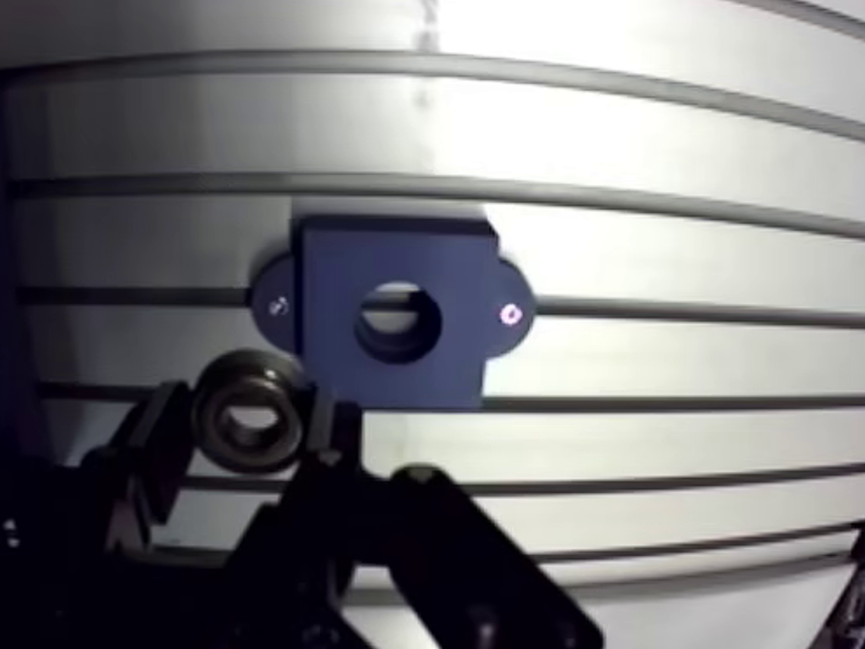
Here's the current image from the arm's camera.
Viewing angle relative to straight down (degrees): 25
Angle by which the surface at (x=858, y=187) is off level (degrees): 0
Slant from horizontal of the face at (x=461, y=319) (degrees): 3
